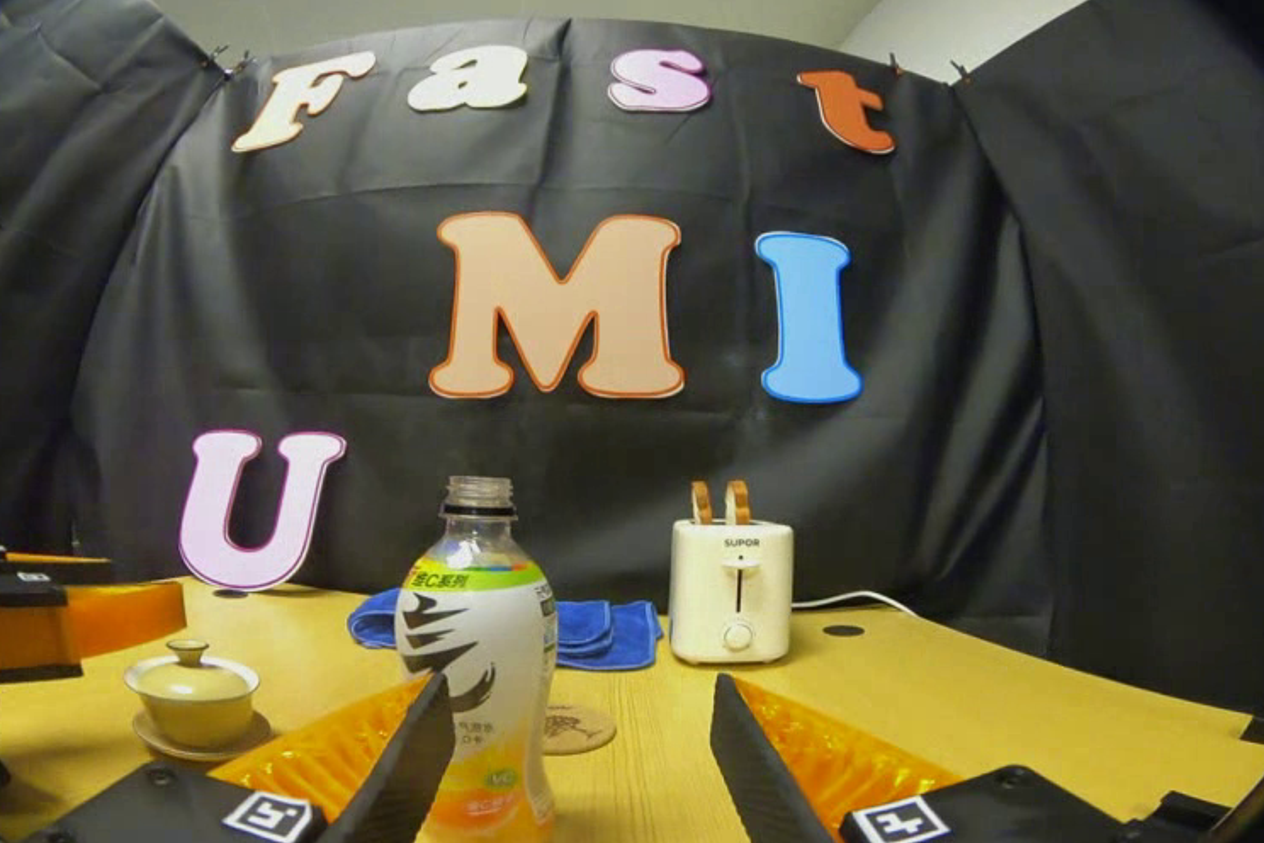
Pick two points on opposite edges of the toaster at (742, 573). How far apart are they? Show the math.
Actual span ≈ 12.5 cm
Edge pixels: (671, 571), (792, 576)
Apparent span = √((792 − 671)² + (576 − 571)²) = 121 px
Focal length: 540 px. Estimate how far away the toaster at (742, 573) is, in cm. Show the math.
Distance from the camera = focal length × actual span / apparent span = 540 × 12.5 / 121 = 55.8 cm
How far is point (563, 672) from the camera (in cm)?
50.2
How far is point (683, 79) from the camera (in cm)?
89.4
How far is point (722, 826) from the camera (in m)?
0.22
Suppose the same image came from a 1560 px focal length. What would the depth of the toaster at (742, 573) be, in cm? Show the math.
Distance from the camera = focal length × actual span / apparent span = 1560 × 12.5 / 121 = 161.2 cm
